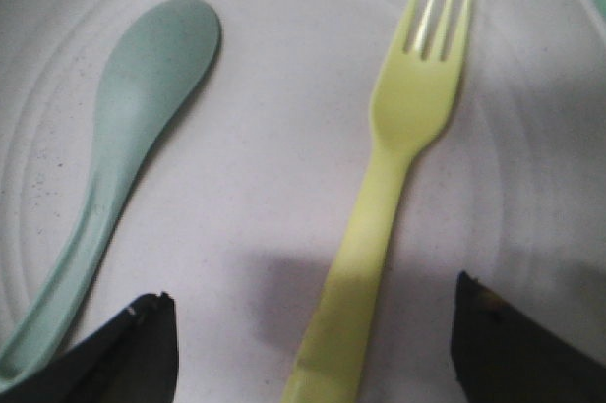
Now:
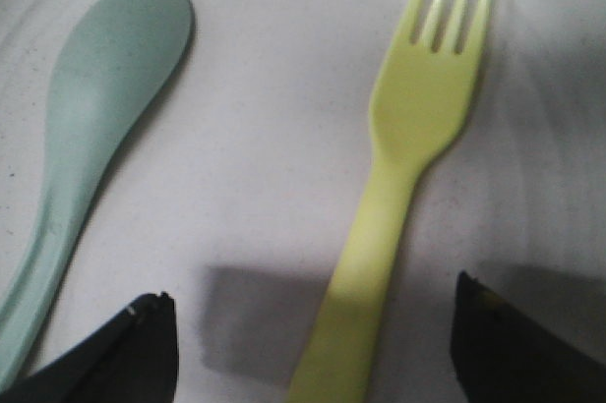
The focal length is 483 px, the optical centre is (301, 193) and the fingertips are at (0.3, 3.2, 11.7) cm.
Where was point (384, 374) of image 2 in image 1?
[381, 334]
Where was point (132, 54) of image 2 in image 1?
[169, 60]
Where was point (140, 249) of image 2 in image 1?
[172, 228]
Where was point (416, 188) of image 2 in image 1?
[408, 173]
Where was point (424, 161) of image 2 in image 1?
[415, 151]
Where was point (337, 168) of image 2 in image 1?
[342, 157]
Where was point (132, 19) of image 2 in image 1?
[169, 31]
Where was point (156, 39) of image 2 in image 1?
[190, 48]
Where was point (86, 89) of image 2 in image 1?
[130, 90]
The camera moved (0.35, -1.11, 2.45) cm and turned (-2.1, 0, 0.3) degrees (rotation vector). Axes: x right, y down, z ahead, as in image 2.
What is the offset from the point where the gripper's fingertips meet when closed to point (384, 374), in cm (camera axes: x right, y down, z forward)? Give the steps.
Same point in image 1: (381, 334)
Lens distortion: small
With the camera's turn undone = (381, 334) rotated by (2.1, 0, -0.3) degrees = (381, 315)
Shift in y = 315 - 374 = -59 px
Pixels from centre = 315 - 193 = 122 px
Depth = (focal length · move down - pixels from centre · move ahead) / shift = (483 · (-1.11) - 122 · 2.45) / (-59) = (-536.13 - 298.9) / (-59) = -835.03 / (-59) = 14.2 cm
Right of the camera = (x - centre x) · depth / focal length = (384 - 301) · 14.2 / 483 = 2.4 cm
Down from the camera = (y - centre y) · depth / focal length = (374 - 193) · 14.2 / 483 = 5.3 cm
Offset = (right, down, depth) - fingertips = (2.4, 5.3, 14.2) - (0.3, 3.2, 11.7) = (2.1, 2.1, 2.5) cm
Between the fingers? no
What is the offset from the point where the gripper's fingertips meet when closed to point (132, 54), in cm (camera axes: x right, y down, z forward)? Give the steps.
Same point in image 1: (169, 60)
Lens distortion: small
With the camera's turn undone = (169, 60) rotated by (2.1, 0, -0.3) degrees = (167, 41)
Shift in x = 167 - 132 = 35 px
Pixels from centre = 167 - 301 = -134 px
Depth = (focal length · move right - pixels from centre · move ahead) / shift = (483 · 0.35 - (-134) · 2.45) / 35 = (169.05 - (-328.3)) / 35 = 497.35 / 35 = 14.2 cm
Right of the camera = (x - centre x) · depth / focal length = (132 - 301) · 14.2 / 483 = -5.0 cm
Down from the camera = (y - centre y) · depth / focal length = (54 - 193) · 14.2 / 483 = -4.1 cm
Offset = (right, down, depth) - fingertips = (-5.0, -4.1, 14.2) - (0.3, 3.2, 11.7) = (-5.3, -7.3, 2.5) cm
Between the fingers? no
